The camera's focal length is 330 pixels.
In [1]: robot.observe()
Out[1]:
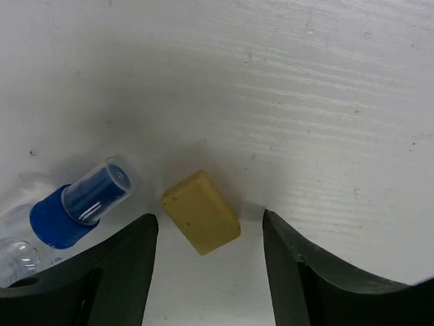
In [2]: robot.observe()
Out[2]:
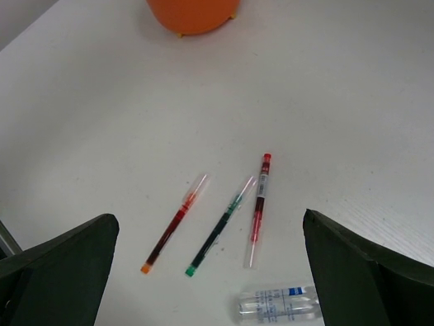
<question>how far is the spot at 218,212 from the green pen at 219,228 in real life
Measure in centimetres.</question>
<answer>Roughly 2.1 cm</answer>
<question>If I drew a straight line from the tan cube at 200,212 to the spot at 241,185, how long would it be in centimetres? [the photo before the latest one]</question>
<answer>Roughly 2.3 cm</answer>
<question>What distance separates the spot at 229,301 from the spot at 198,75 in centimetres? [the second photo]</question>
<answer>Roughly 31.6 cm</answer>
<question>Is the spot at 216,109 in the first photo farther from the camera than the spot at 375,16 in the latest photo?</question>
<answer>No</answer>
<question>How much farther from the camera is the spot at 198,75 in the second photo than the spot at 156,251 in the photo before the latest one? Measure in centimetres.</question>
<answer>33.0 cm</answer>
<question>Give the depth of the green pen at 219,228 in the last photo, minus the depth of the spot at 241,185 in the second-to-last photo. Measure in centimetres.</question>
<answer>24.1 cm</answer>
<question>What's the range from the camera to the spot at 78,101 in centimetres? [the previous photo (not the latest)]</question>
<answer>Roughly 13.4 cm</answer>
